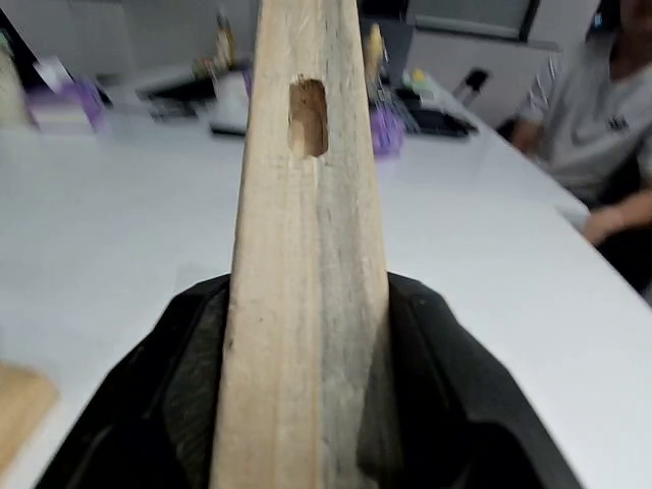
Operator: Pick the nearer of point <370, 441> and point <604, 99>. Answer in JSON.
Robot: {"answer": "point <370, 441>"}
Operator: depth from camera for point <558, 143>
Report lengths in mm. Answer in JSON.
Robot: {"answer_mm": 968}
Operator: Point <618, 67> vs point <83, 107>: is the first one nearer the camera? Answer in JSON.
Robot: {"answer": false}
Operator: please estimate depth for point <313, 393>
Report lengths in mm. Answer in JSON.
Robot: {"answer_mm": 67}
